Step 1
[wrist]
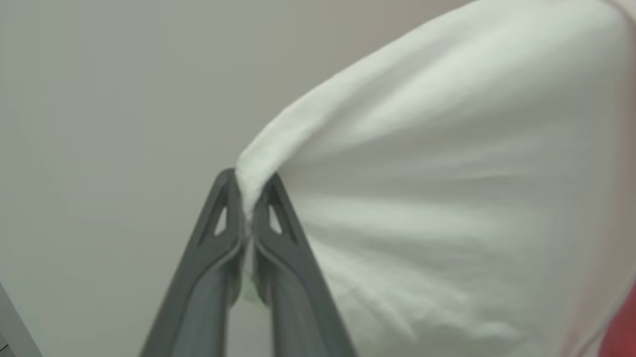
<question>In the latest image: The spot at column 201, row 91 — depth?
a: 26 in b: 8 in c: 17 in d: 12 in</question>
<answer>d</answer>
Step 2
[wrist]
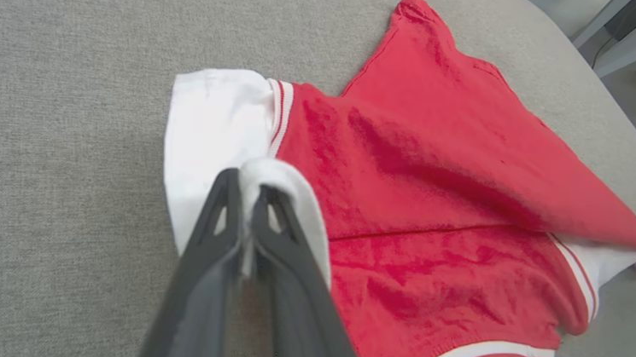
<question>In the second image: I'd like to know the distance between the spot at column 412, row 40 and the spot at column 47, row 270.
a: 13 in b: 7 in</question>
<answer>a</answer>
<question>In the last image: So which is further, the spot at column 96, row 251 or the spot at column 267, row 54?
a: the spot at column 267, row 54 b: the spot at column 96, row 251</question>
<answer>a</answer>
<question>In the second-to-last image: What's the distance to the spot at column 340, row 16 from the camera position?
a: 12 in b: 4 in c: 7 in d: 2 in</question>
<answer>a</answer>
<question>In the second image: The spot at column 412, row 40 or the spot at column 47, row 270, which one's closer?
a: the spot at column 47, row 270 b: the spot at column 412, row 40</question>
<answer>a</answer>
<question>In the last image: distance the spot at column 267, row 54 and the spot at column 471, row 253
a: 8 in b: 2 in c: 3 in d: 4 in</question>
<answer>a</answer>
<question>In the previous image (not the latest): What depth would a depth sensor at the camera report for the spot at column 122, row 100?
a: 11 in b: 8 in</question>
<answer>a</answer>
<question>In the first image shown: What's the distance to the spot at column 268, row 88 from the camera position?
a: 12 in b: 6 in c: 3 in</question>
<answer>a</answer>
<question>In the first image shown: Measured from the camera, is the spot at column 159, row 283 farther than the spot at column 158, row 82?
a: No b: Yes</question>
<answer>b</answer>
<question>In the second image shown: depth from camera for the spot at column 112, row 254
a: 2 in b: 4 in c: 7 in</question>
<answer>c</answer>
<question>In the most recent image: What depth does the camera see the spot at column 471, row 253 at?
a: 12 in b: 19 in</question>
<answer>a</answer>
